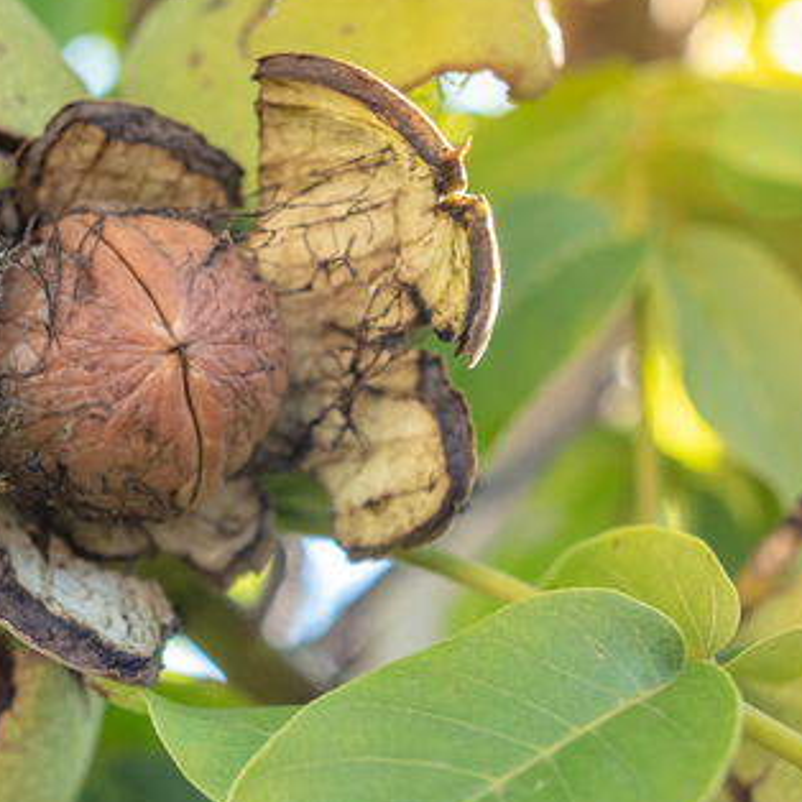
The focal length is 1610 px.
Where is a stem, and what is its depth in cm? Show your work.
Pixel: (642, 427)
Edge pixels: (639, 295), (647, 522)
Size in the image = √((647 − 639)² + (522 − 295)²) = 227 px
Actual size ≈ 3.7 cm
Depth = focal length × actual size / size in the image = 1610 × 3.7 / 227 = 26.2 cm
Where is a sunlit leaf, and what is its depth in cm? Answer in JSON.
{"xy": [762, 369], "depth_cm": 27.4}
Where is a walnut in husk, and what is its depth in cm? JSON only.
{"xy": [174, 351], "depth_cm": 17.4}
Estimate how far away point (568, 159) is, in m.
0.281
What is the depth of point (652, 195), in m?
0.302
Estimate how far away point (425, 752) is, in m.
0.157
